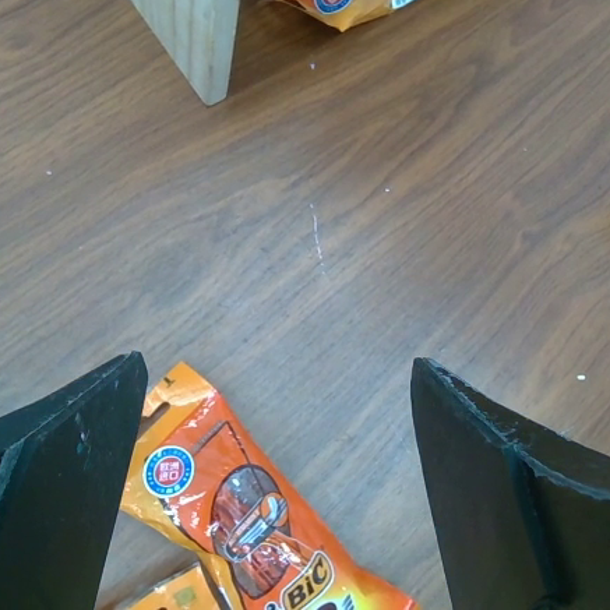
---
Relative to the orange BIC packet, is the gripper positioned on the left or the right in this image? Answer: right
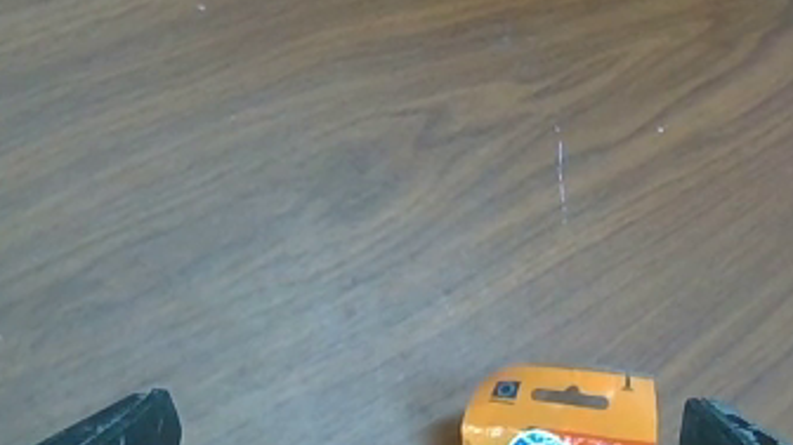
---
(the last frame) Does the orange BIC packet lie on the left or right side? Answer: right
